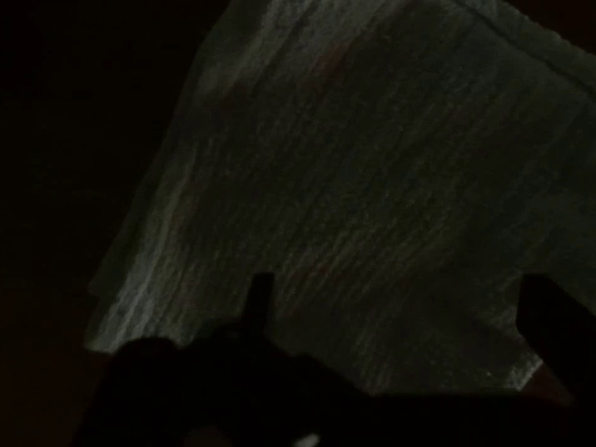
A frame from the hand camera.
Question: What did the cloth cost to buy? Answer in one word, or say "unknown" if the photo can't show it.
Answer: Unknown

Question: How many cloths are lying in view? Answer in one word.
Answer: One

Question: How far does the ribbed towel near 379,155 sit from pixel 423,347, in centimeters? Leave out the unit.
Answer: 8.4

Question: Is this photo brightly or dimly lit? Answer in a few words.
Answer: Very dimly lit

